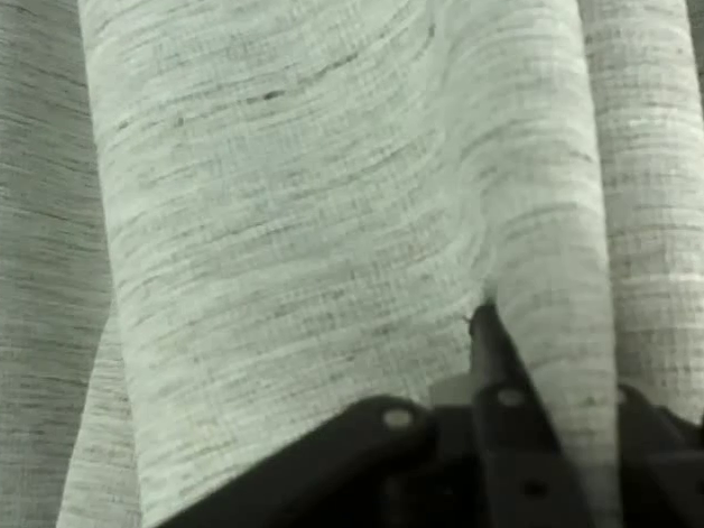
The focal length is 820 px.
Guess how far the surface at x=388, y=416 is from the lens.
120 mm
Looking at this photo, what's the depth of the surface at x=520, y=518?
92 mm
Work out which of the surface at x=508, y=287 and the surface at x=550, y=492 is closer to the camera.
The surface at x=550, y=492
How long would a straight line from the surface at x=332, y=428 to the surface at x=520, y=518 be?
34 mm
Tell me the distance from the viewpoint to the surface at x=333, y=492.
104 mm
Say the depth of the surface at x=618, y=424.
120 mm
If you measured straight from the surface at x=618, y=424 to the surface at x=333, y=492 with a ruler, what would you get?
45 mm
